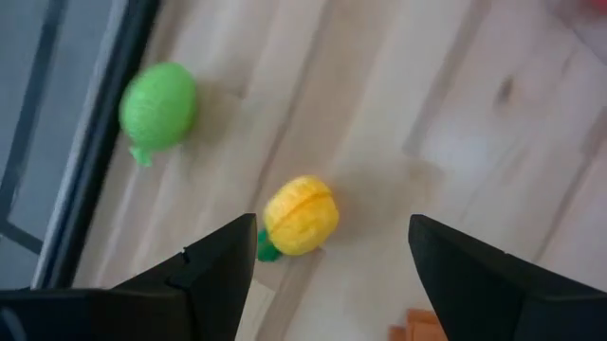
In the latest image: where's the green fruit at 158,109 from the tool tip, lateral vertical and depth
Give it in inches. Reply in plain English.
It's 4.5 inches left, 0.9 inches up and 4.8 inches forward.
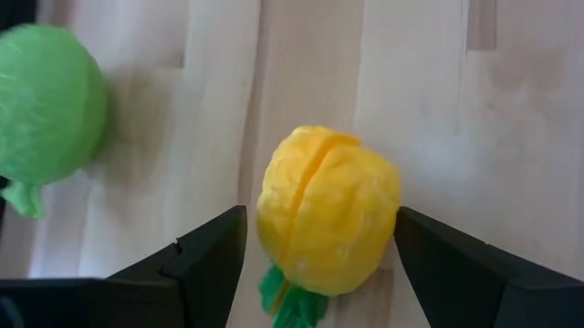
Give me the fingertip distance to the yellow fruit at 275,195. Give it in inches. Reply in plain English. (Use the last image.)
0.9 inches in a straight line.
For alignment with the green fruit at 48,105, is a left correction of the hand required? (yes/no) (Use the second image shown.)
yes
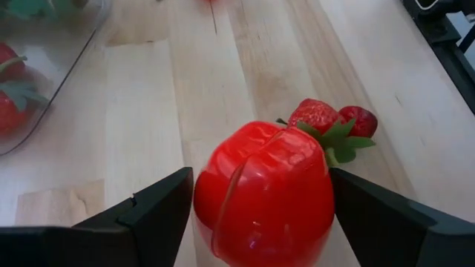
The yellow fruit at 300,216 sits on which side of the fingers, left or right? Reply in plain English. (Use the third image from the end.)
I'm going with left.
